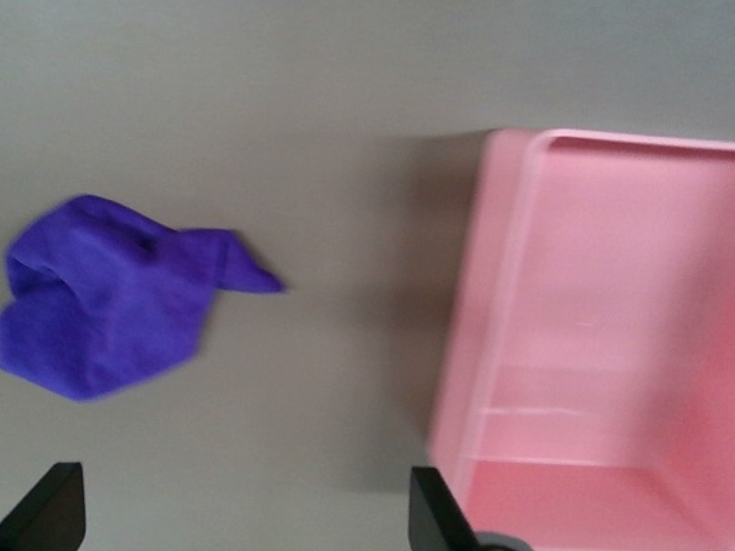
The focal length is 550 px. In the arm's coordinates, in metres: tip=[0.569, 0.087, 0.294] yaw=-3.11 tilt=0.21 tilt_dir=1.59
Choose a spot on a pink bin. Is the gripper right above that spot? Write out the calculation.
Pink bin: pixel (600, 346)
Spot straight below the gripper: (271, 233)
Gap right in the image: about 0.280 m
Gap up in the image: about -0.103 m
Image right, in the arm's axes = (cos(yaw), sin(yaw)) = (cos(-3.11), sin(-3.11)) = (-1.000, -0.032)
Image up, in the arm's axes = (-sin(yaw), cos(yaw)) = (0.032, -1.000)
Move = gap right * image right + gap up * image up = 0.280 * (-1.000, -0.032) + (-0.103) * (0.032, -1.000) = (-0.283, 0.094) m
Target = tip + move = (0.569, 0.087) + (-0.283, 0.094) = (0.286, 0.181) m
Distance to move = sqrt((-0.283)^2 + 0.094^2) = 0.298 m
Lined up (within 0.02 m)? 0.298 >= 0.02, so no
